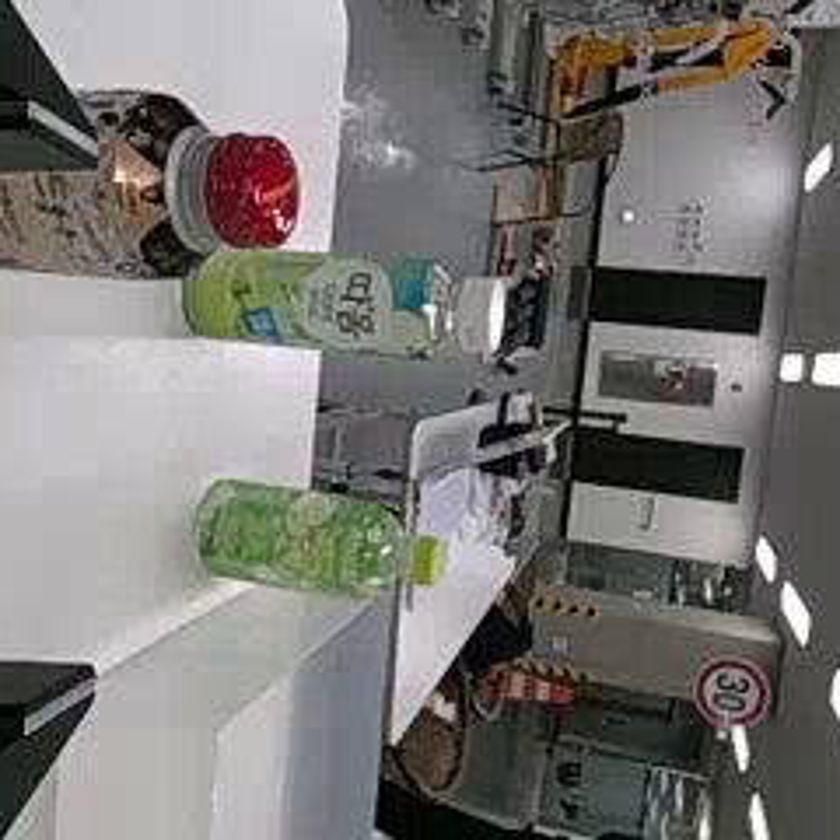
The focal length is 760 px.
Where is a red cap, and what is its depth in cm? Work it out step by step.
Position in the image: (253, 169)
Edge pixels: (253, 138), (253, 246)
Size in pixels = 246 − 138 = 108 px
Physical size ≈ 3.5 cm
Distance from the camera = focal length × physical size ÷ size in pixels = 760 × 3.5 ÷ 108 = 24.6 cm
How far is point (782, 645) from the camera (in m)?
7.385
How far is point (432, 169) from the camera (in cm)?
368.9
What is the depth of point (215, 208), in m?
0.248
